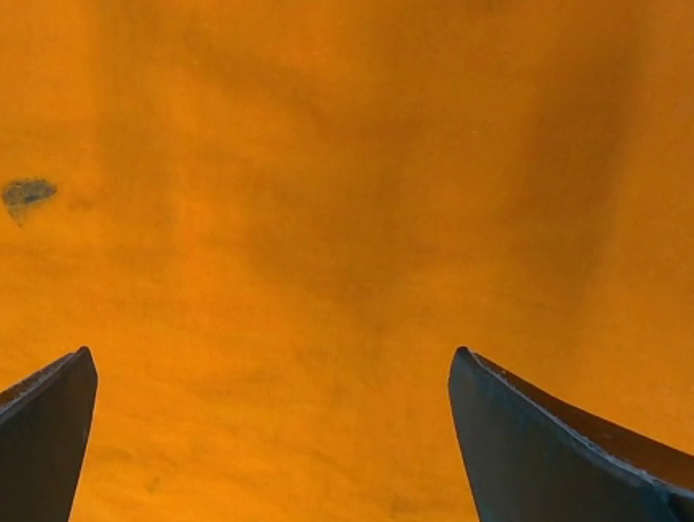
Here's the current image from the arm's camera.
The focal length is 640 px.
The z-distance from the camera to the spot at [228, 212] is 193 mm.
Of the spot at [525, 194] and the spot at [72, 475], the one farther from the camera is the spot at [525, 194].
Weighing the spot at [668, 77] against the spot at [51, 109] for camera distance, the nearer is the spot at [668, 77].
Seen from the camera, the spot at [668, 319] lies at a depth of 182 mm.
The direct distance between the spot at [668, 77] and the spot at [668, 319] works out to 64 mm.
